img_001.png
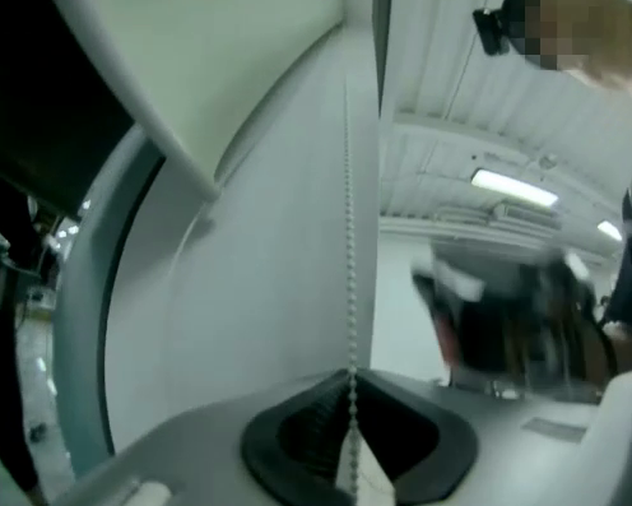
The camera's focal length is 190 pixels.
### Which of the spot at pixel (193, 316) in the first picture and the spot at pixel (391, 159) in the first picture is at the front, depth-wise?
the spot at pixel (193, 316) in the first picture

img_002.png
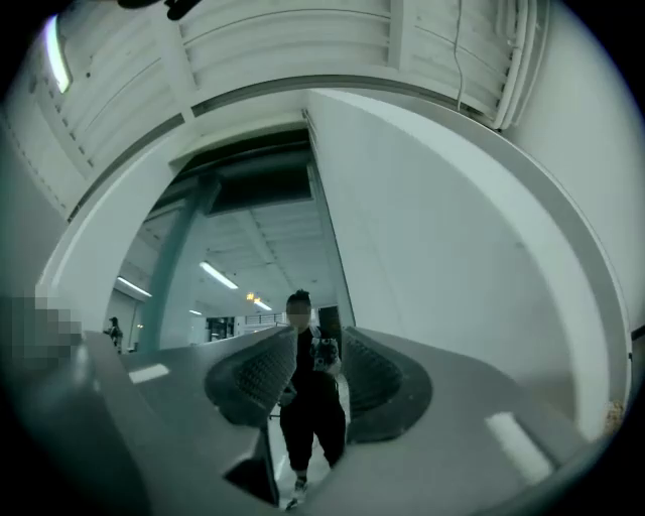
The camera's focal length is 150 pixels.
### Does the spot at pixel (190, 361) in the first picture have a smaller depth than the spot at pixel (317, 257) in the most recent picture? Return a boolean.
true

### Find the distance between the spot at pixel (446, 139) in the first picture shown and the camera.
roughly 4.1 ft

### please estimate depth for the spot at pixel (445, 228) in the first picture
roughly 7.1 ft

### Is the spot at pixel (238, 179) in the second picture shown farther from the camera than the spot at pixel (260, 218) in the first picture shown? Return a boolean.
true

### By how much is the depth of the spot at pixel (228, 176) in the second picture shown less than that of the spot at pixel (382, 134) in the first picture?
1.1 ft

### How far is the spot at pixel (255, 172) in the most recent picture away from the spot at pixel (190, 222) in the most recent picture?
roughly 2.0 ft

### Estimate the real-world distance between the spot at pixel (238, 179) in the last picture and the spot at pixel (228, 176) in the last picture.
roughly 0.3 ft

